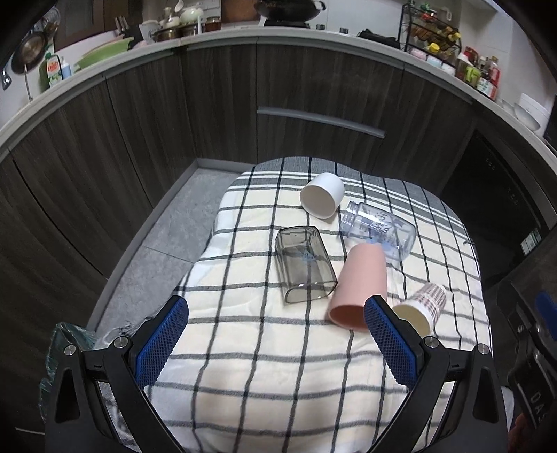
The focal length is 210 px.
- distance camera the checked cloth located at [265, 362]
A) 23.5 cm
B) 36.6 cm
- A)
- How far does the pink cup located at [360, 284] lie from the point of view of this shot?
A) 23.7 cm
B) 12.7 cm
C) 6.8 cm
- A)
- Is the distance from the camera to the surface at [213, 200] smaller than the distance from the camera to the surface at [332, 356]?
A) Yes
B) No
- B)
